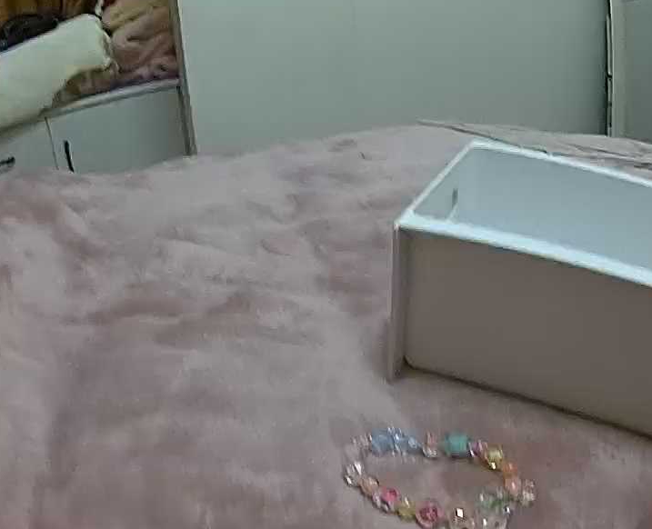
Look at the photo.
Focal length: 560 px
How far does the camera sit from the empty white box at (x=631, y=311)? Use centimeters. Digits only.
23.9
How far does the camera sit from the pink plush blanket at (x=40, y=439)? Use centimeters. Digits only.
24.7
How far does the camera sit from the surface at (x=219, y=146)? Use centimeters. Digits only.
125.3
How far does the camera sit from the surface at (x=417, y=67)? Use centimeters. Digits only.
134.9
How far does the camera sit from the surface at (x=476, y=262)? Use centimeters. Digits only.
26.8
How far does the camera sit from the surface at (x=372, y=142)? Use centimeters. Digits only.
75.3
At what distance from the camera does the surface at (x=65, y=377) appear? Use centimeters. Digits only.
29.5
